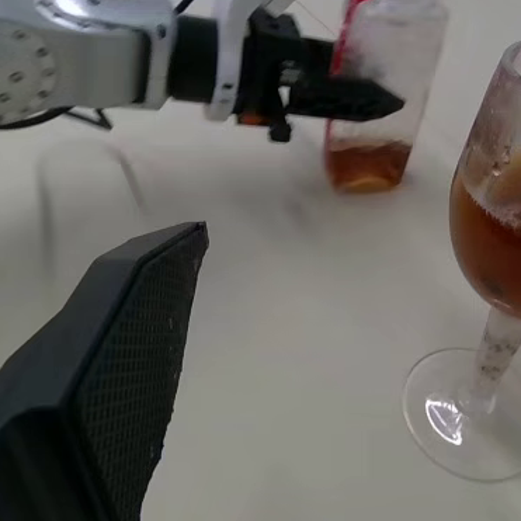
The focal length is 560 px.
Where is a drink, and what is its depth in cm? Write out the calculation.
Position in the image: (360, 169)
Opposite edges: (327, 163), (404, 169)
Span in the image = sqrt((404 - 327)^2 + (169 - 163)^2) = 77 px
Physical span ≈ 5.4 cm
Distance = focal length * physical span / span in the image = 560 * 5.4 / 77 = 39.3 cm
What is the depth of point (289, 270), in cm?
31.8
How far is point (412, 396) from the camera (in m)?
0.261
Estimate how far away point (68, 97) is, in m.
0.287
